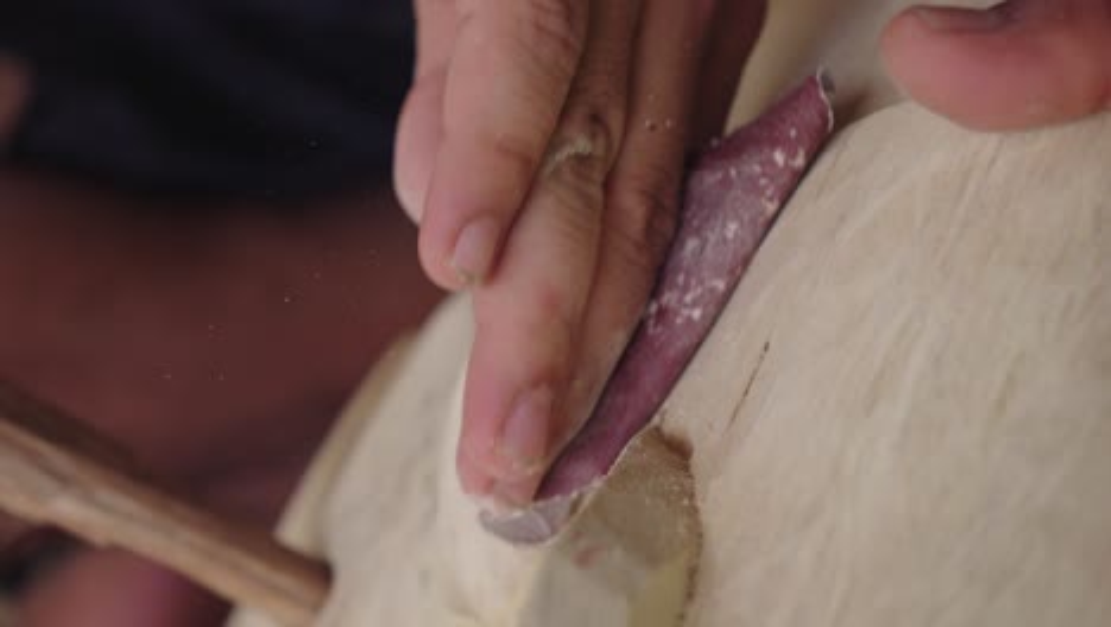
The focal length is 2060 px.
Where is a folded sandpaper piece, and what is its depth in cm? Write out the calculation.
Location: (687, 290)
Endpoints: (530, 542), (820, 72)
Span in pixels = √((820 - 530)² + (542 - 72)²) = 552 px
True span ≈ 8.3 cm
Depth = focal length · true span / span in pixels = 2060 · 8.3 / 552 = 31.0 cm
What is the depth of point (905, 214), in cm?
27.3
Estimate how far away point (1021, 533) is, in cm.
24.4
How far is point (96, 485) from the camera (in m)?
0.379
